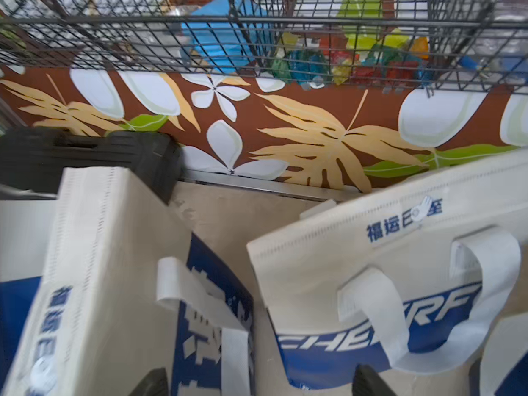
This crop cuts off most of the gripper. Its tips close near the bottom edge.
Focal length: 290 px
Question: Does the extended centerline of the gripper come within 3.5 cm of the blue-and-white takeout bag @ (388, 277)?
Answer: no

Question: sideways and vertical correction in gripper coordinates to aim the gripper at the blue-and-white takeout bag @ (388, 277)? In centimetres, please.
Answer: right 8.1 cm, then down 2.1 cm

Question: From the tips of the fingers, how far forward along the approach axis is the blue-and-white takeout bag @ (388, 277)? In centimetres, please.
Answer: 8.4 cm

